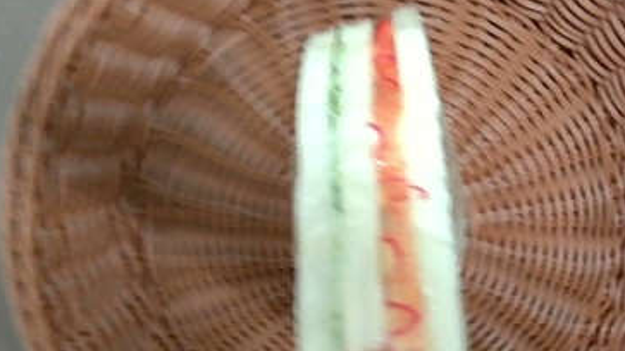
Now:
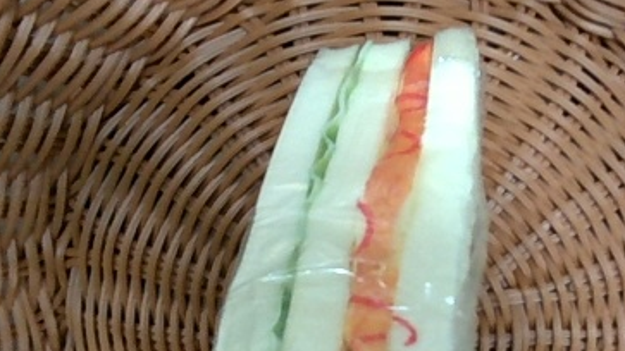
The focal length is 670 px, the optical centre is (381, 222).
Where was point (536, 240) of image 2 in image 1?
[474, 147]
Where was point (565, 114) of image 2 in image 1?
[481, 55]
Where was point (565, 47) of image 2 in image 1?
[474, 8]
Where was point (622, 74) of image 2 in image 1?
[518, 21]
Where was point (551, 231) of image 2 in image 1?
[484, 139]
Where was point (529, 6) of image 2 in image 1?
out of view
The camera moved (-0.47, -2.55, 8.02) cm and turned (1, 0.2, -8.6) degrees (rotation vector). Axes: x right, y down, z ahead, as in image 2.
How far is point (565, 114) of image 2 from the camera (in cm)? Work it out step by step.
Same point in image 1: (481, 55)
Lens distortion: small
With the camera's turn undone = (481, 55) rotated by (-1, -0.2, 8.6) degrees = (501, 84)
Parallax in x = 501 - 565 = -64 px
Pixels from centre = 501 - 381 = 120 px
Depth = (focal length * move right - pixels from centre * move ahead) / parallax = (670 * (-0.47) - 120 * 8.02) / (-64) = (-314.9 - 962.4) / (-64) = -1277.3 / (-64) = 20.0 cm
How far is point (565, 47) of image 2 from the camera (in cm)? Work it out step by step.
Same point in image 1: (474, 8)
Lens distortion: small
With the camera's turn undone = (474, 8) rotated by (-1, -0.2, 8.6) degrees = (501, 37)
Parallax in x = 501 - 565 = -64 px
Pixels from centre = 501 - 381 = 120 px
Depth = (focal length * move right - pixels from centre * move ahead) / parallax = (670 * (-0.47) - 120 * 8.02) / (-64) = (-314.9 - 962.4) / (-64) = -1277.3 / (-64) = 20.0 cm
